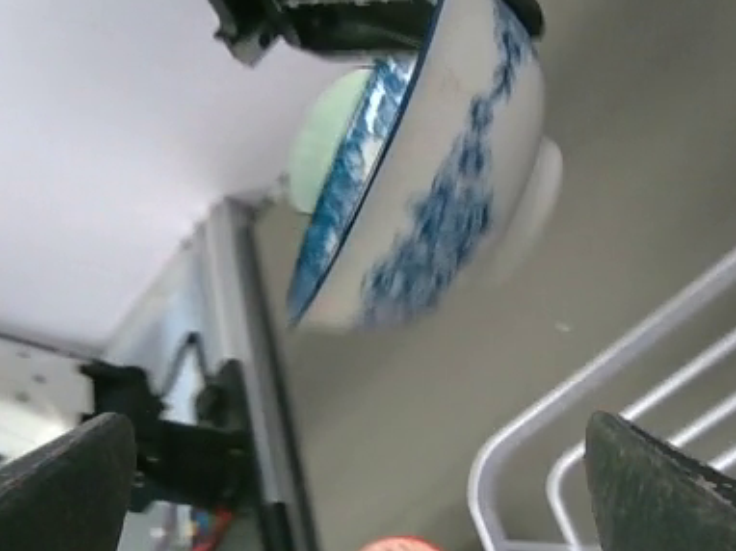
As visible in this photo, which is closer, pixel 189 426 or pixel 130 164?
pixel 189 426

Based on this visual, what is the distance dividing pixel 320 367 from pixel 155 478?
0.14 meters

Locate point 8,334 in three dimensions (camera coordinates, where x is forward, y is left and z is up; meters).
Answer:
(0.873, 0.416, -0.068)

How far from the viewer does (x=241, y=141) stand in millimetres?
763

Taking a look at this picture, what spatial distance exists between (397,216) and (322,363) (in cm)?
39.4

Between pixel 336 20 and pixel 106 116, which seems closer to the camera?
pixel 336 20

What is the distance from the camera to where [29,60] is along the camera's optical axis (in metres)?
0.66

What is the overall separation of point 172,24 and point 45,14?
0.334 feet

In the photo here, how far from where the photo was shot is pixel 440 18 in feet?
0.62

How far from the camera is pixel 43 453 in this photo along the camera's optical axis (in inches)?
4.58

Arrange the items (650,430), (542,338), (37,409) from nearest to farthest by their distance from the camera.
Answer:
(650,430) → (542,338) → (37,409)

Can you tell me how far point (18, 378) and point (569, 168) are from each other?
0.36 meters

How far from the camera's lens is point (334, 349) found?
0.56m

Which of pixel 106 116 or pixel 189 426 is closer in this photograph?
pixel 189 426

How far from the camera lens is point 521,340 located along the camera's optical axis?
427 millimetres

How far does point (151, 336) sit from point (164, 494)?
302mm

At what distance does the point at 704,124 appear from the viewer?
1.254 ft

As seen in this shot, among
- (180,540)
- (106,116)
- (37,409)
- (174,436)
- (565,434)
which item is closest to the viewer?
(565,434)

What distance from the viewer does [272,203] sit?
0.72 meters

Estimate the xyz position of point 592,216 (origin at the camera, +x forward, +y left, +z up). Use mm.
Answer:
(418, -124, 32)

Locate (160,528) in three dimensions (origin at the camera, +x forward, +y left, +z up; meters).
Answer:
(0.672, 0.188, -0.230)

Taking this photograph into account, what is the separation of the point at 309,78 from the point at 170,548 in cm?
44.8

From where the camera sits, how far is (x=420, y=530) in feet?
1.44
